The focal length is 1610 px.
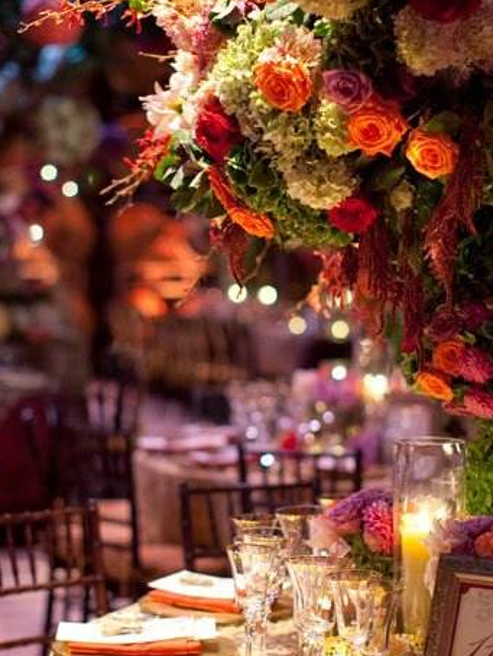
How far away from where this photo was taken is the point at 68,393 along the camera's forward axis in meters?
9.50

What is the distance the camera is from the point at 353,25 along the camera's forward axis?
9.62ft

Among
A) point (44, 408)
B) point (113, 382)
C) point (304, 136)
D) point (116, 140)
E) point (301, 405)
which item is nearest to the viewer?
point (304, 136)

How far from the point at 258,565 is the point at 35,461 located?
18.2 feet

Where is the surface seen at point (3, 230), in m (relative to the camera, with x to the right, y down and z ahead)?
(-1.57, -0.63, 10.41)

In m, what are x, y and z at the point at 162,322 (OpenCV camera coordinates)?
(-0.73, -0.04, 14.10)

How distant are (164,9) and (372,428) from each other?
3.70 metres

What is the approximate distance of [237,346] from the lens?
43.5 ft

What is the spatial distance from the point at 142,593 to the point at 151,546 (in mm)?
455

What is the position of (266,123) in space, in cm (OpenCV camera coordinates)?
(4, -38, 301)

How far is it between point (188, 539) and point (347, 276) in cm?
127

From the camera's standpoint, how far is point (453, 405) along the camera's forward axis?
325cm

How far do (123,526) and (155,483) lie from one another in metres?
0.34

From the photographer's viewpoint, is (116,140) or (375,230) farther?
(116,140)

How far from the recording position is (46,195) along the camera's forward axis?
452 inches

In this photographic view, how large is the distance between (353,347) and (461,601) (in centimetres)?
882

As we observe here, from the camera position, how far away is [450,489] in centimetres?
317

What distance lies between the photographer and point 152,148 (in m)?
3.44

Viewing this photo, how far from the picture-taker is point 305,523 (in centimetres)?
353

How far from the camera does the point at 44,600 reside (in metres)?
7.65

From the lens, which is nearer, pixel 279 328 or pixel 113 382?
pixel 113 382

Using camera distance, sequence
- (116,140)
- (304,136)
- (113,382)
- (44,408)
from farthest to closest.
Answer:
(116,140)
(113,382)
(44,408)
(304,136)

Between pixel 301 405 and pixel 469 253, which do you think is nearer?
pixel 469 253
